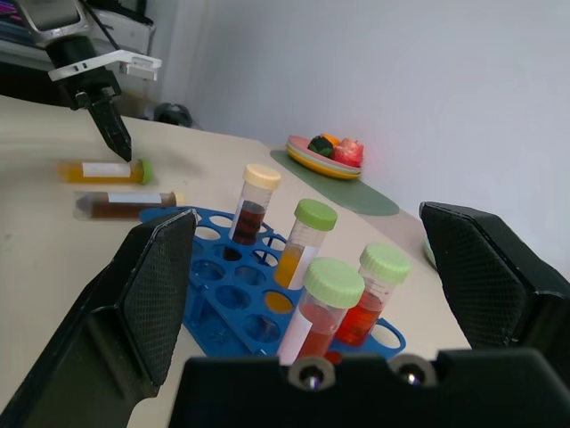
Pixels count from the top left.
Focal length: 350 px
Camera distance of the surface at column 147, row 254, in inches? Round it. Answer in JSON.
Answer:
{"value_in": 3}
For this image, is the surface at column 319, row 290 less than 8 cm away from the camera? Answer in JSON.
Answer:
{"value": false}
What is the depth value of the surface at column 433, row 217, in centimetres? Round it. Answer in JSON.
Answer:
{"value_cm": 10}
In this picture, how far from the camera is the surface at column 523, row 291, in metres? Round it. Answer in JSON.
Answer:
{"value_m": 0.06}
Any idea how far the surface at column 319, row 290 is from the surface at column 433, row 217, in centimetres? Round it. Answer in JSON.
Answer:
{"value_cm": 9}
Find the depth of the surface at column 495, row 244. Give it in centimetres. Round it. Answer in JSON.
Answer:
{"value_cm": 7}
